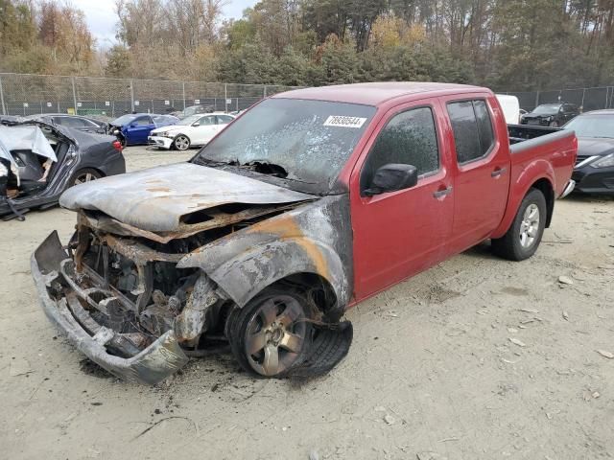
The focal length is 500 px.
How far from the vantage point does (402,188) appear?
136 inches

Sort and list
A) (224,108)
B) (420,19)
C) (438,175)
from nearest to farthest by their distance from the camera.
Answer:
1. (438,175)
2. (224,108)
3. (420,19)

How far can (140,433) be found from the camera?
280cm

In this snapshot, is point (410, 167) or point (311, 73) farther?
point (311, 73)

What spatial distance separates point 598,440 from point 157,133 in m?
17.3

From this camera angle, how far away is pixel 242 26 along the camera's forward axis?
6244cm

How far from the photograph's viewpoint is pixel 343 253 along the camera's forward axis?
10.9 feet

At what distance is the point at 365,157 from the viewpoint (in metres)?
3.39

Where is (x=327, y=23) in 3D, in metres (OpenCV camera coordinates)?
(2.44, -24.44, 59.16)

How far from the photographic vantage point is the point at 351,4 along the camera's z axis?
57562 mm

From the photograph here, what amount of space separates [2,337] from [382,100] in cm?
339

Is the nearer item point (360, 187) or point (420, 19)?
point (360, 187)

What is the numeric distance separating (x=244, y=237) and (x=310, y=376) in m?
1.09

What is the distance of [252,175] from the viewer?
3.63 m

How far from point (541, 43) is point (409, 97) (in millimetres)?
47738

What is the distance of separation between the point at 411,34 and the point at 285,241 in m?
56.6

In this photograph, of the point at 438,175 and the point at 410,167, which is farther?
the point at 438,175

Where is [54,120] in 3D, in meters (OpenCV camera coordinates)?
(-8.49, -3.69, 16.80)

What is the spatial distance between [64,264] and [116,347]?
3.92 feet

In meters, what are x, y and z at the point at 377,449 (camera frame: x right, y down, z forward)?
(0.38, 1.19, 2.70)

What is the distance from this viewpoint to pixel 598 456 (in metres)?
2.66

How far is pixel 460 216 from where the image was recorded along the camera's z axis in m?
4.22

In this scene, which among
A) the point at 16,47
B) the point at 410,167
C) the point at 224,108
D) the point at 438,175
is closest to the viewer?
the point at 410,167
